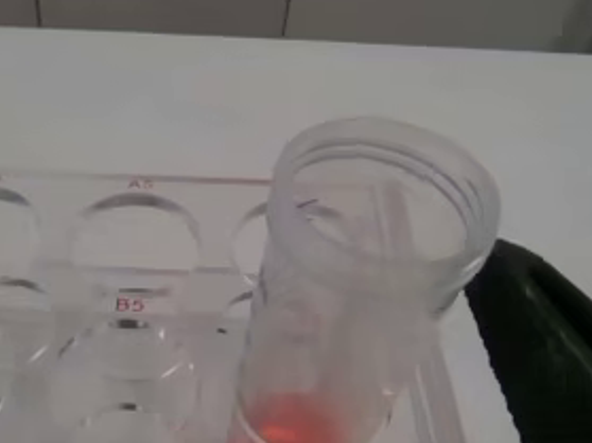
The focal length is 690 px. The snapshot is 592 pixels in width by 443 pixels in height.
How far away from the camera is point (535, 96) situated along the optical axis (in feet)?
1.075

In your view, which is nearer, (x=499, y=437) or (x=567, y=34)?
(x=499, y=437)

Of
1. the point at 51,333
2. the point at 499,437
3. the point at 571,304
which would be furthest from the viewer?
the point at 499,437

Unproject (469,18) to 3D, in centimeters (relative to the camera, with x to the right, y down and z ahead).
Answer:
(20.9, -25.3, 95.4)

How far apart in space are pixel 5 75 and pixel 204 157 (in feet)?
0.323

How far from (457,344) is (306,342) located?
5.15 inches

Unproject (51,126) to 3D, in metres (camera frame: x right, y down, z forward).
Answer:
(-0.097, -0.039, 0.266)

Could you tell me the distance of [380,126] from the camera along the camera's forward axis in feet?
0.343

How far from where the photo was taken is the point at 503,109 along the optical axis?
318 mm

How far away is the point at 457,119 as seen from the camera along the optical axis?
0.309 meters

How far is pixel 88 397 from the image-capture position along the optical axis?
0.140 m

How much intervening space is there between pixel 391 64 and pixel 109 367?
22.7cm

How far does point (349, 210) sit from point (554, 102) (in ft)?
0.811

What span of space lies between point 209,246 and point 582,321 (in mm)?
79

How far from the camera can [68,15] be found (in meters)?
0.951

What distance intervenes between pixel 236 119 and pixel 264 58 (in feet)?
0.148

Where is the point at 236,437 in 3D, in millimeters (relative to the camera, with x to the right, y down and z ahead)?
(-13, 47, 146)

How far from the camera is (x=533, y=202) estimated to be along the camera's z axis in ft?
0.926

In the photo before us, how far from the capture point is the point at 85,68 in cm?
29.2

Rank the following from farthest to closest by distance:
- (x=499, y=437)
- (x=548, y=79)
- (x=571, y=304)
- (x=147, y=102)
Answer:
(x=548, y=79) > (x=147, y=102) > (x=499, y=437) > (x=571, y=304)

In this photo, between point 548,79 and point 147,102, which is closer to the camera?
point 147,102

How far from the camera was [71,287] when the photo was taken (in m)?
0.147

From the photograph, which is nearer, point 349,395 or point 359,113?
point 349,395
